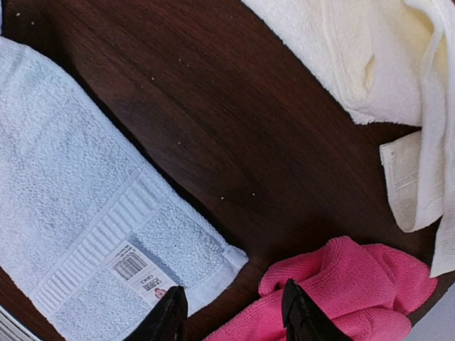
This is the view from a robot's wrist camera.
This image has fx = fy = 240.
(1) With the camera turning leftward, would whatever is at the centre of the current view leave the shot later or earlier than the blue towel located at (84,200)?
Solution: Earlier
(2) If the centre marker had to be moved to sit on the blue towel located at (84,200), should the marker go left or right?
Solution: Left
(3) If only the right half of the picture were kept, would the part of the cream-white towel located at (381,55) be cropped out?
Solution: No
